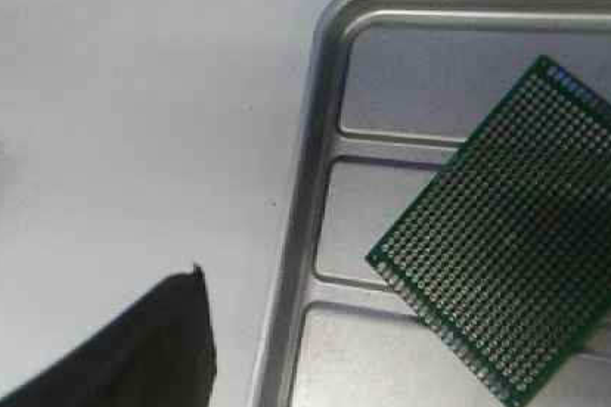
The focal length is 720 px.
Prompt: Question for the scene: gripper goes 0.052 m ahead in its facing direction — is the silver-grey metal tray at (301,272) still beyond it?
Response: Yes

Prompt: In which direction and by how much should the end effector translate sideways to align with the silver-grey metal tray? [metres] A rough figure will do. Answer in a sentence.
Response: For the fingers to line up with the silver-grey metal tray, the hand should shift 0.04 m left.

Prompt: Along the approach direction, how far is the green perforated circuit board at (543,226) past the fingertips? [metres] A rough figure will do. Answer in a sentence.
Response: Looking down the gripper's axis, the fingertips are behind the green perforated circuit board by 0.08 m.

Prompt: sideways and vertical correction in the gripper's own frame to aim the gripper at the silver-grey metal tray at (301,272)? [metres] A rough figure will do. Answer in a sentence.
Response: In the end effector's frame, pointing the fingers straight at the silver-grey metal tray at (301,272) calls for a shift of 0.04 m left and 0.05 m down.

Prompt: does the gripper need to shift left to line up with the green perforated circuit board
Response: No

